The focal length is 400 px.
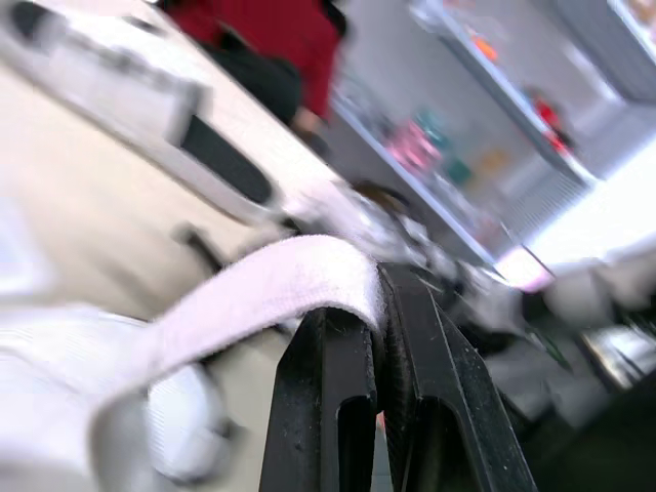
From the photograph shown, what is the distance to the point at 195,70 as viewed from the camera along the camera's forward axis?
35.7cm

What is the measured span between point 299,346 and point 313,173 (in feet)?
2.093

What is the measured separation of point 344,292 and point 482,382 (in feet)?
0.086

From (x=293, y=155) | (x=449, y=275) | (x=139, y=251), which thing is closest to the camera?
(x=139, y=251)

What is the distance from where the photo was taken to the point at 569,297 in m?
0.332

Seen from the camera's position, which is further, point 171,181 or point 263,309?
point 171,181

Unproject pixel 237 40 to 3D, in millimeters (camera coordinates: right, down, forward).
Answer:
(-203, -455, 882)

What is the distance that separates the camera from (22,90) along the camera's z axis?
11.48 inches

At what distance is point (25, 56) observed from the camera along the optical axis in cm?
30.0

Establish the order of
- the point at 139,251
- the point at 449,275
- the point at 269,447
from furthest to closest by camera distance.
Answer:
the point at 449,275
the point at 139,251
the point at 269,447

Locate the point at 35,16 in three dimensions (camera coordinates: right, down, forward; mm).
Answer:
(-227, -178, 308)

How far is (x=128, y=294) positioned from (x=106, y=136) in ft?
0.523

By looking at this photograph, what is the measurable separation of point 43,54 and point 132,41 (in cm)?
6.4

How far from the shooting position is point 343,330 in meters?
0.066

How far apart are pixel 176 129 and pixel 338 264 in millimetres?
322

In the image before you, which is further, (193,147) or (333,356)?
(193,147)

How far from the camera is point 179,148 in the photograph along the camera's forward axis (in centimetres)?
35.1

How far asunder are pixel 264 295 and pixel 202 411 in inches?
7.07

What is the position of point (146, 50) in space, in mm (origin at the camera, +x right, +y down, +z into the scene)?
(-145, -155, 315)

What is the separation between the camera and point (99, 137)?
1.052 feet

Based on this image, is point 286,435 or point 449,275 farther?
point 449,275

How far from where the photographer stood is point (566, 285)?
1.115ft

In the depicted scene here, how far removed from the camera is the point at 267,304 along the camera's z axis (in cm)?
7.3
